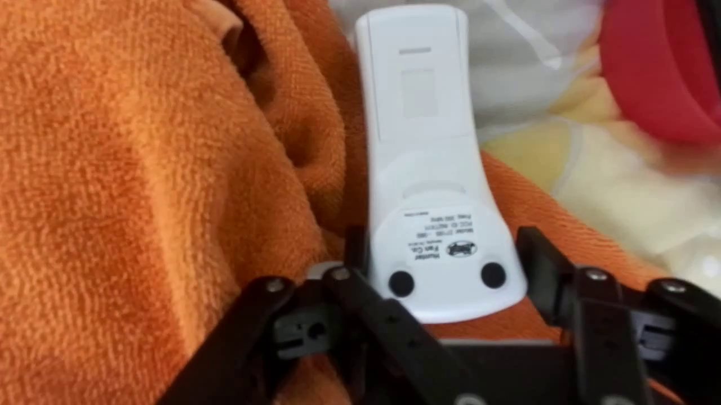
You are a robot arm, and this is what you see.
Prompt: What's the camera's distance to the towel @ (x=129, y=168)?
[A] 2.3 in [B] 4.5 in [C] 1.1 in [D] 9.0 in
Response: [B] 4.5 in

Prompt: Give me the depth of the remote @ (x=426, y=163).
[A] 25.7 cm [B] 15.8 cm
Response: [B] 15.8 cm

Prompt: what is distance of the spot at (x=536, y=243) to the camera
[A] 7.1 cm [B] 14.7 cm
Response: [B] 14.7 cm

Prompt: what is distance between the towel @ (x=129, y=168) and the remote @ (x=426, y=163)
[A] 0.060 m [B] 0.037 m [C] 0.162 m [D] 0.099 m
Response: [D] 0.099 m

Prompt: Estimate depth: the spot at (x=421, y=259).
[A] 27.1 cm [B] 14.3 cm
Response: [B] 14.3 cm

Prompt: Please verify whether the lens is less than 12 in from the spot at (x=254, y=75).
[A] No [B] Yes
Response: [B] Yes

